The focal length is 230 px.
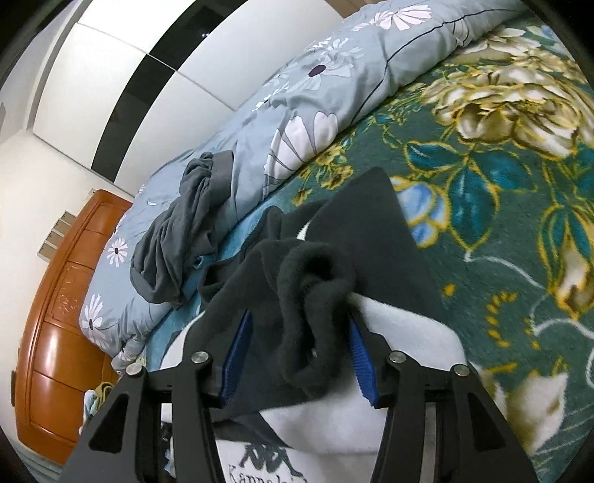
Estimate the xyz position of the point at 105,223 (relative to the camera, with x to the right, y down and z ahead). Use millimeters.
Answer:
(-1220, -205, 1077)

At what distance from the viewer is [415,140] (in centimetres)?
17.4

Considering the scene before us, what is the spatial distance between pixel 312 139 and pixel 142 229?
3.117 ft

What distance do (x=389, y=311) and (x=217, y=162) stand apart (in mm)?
368

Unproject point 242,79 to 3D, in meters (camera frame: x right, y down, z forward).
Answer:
(-0.345, -1.140, 1.123)

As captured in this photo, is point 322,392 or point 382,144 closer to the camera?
point 322,392

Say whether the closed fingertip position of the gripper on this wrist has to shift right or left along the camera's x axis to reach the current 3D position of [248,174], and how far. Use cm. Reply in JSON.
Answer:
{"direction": "left", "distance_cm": 7.3}

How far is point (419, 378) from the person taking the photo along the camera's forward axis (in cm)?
6.2

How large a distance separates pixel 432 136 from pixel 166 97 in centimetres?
166.0

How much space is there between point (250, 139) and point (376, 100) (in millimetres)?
213

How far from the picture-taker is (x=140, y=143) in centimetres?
126.0

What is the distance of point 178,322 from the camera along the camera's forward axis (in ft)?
1.41

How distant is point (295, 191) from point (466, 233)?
216 millimetres

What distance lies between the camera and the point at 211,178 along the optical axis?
339mm

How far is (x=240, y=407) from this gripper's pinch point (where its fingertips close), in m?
0.09

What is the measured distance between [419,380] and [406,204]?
136mm

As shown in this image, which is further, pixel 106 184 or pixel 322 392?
pixel 106 184

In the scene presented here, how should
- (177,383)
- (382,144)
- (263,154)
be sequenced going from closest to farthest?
(177,383)
(382,144)
(263,154)

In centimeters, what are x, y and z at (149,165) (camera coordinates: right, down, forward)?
(-113.8, -70.1, 140.5)

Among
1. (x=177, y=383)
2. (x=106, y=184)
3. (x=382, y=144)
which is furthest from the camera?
(x=106, y=184)

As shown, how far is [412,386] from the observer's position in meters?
0.06

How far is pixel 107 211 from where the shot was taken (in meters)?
1.13

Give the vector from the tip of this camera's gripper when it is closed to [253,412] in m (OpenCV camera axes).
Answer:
(-0.031, 0.076, 0.004)

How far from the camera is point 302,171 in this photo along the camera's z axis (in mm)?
298

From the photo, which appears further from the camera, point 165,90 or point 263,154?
point 165,90

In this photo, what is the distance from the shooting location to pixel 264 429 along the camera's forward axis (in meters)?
0.13

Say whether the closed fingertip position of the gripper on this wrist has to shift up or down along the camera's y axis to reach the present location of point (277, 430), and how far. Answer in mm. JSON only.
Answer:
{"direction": "down", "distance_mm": 82}
